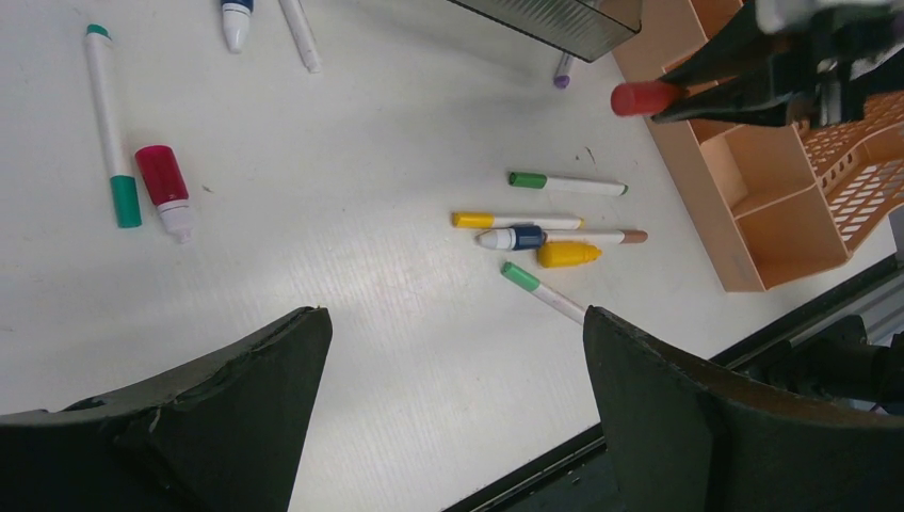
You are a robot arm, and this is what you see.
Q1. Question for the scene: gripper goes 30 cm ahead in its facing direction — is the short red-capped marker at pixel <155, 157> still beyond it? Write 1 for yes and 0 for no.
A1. 0

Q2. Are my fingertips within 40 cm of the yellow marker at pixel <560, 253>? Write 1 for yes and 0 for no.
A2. 1

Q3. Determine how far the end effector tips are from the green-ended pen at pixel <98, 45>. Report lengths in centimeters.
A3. 28.8 cm

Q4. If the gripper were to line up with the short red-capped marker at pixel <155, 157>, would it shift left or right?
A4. left

